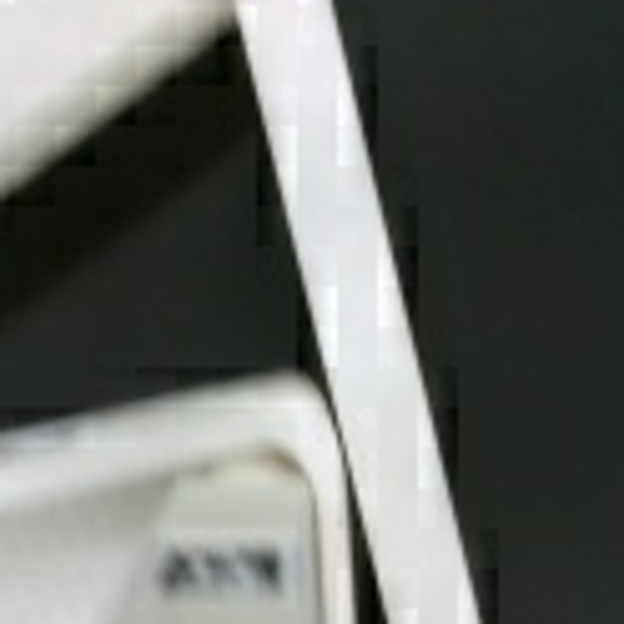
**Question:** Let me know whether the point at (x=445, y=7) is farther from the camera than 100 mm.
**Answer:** Yep.

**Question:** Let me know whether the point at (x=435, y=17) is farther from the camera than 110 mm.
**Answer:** Yep.

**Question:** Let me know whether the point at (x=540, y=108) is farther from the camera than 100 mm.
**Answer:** Yep.

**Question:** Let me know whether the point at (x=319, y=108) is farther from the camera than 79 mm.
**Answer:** Yep.

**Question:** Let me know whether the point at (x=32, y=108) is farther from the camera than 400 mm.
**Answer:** Nope.

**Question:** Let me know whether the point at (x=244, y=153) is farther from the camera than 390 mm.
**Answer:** Nope.

